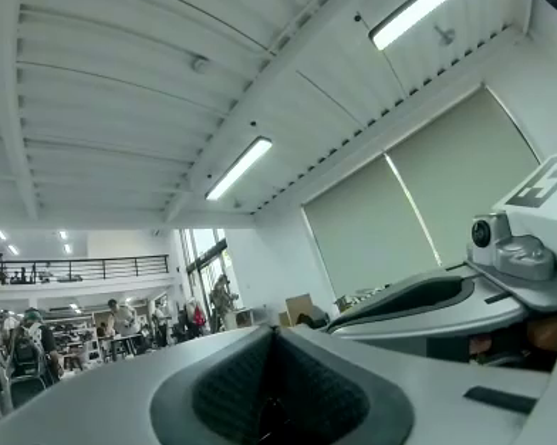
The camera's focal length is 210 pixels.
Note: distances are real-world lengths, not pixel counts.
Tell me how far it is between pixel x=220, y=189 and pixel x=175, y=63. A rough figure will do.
Best guess: 156 cm.
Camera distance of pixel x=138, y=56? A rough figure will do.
About 119 cm from the camera.
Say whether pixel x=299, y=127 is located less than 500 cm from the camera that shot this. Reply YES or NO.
YES
